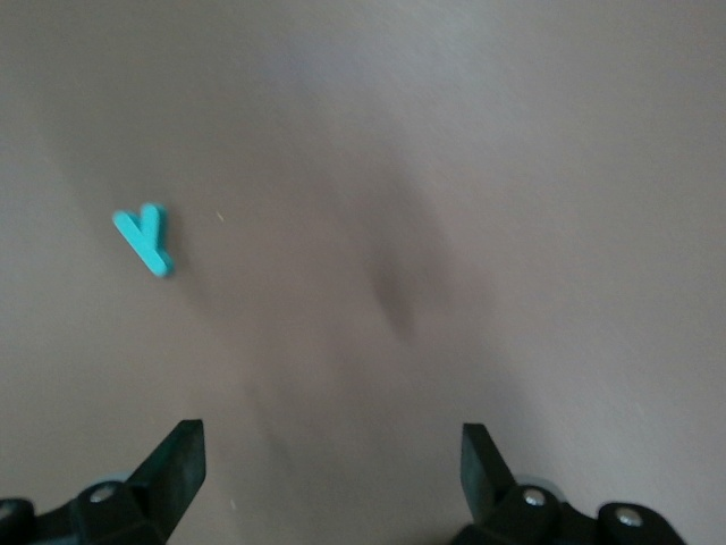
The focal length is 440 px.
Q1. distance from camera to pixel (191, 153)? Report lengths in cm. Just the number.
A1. 20.3

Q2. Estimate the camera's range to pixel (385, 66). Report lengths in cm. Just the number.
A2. 18.5

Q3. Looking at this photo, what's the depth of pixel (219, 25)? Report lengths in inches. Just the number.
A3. 7.5

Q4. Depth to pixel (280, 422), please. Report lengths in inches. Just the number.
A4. 8.7

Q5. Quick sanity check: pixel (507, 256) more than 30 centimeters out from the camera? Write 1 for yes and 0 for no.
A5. 0

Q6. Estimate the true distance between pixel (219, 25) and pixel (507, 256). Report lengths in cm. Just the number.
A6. 16.2

